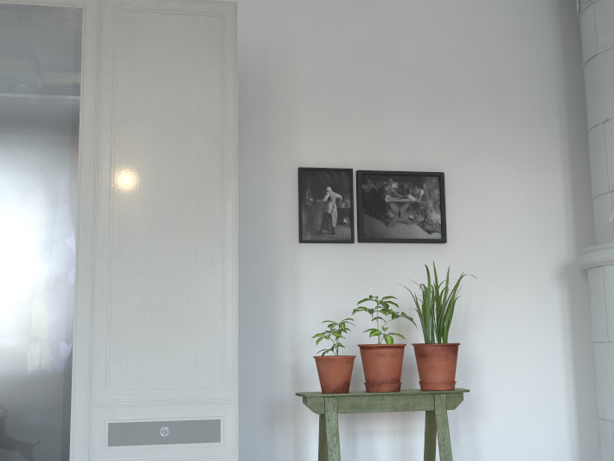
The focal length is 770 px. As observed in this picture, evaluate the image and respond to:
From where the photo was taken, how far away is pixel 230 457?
2.52m

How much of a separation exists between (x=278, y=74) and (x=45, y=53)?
2922mm

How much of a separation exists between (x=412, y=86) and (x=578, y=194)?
3.14 ft

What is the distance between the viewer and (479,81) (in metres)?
3.70

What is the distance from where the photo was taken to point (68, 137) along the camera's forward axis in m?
5.47

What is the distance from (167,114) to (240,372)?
1219 millimetres

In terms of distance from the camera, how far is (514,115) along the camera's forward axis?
3.71 metres

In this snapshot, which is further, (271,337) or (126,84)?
(271,337)

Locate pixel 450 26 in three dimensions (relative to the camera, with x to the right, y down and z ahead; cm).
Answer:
(70, -99, 371)

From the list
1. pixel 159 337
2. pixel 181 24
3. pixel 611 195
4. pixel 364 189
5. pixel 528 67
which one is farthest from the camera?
pixel 528 67

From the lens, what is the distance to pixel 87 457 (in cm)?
244

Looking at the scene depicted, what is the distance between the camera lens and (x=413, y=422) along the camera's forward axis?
3.41 m

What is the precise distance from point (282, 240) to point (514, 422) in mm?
1341

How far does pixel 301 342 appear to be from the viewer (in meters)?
3.36

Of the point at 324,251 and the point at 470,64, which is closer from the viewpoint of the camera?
the point at 324,251

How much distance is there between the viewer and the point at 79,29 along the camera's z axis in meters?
5.99

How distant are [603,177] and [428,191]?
0.75 metres

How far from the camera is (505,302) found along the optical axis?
3565mm

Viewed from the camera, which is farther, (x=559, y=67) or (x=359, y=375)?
(x=559, y=67)

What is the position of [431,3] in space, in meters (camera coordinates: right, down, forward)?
(0.61, -1.10, 3.71)

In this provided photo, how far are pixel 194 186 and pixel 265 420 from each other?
3.91 ft

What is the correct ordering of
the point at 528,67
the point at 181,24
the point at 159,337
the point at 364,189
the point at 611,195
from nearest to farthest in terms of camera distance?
the point at 159,337 → the point at 181,24 → the point at 611,195 → the point at 364,189 → the point at 528,67

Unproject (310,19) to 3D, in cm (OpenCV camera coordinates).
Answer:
(1, -99, 359)
